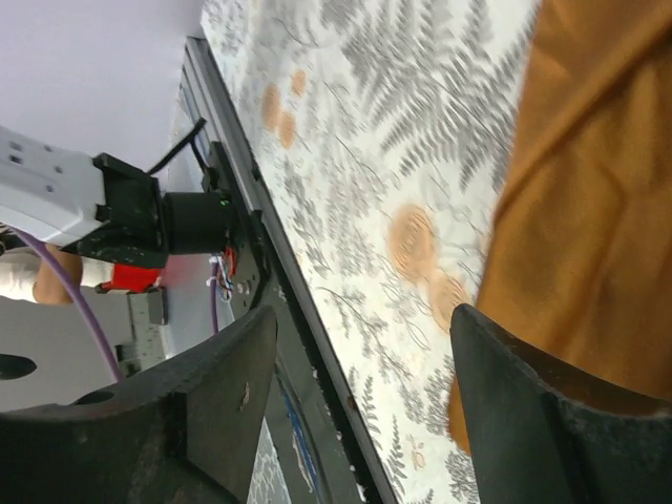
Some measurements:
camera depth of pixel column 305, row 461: 358 mm
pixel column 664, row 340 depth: 127 mm
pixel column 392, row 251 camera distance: 253 mm
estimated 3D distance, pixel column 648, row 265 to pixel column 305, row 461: 304 mm
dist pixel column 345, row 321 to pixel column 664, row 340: 198 mm
